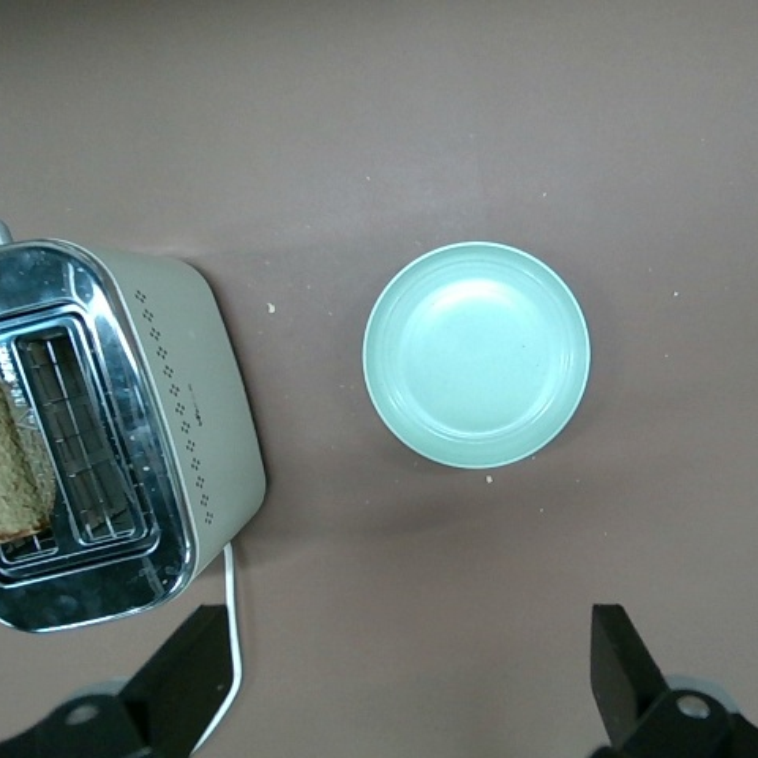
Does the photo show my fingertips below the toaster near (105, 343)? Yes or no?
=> yes
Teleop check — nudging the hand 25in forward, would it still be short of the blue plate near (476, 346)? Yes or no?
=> no
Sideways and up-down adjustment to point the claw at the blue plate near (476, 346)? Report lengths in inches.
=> right: 1.2in, up: 2.5in
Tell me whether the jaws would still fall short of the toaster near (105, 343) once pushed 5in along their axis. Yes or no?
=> yes
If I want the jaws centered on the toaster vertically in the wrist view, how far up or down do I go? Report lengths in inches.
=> up: 2.7in
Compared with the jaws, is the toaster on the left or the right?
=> left
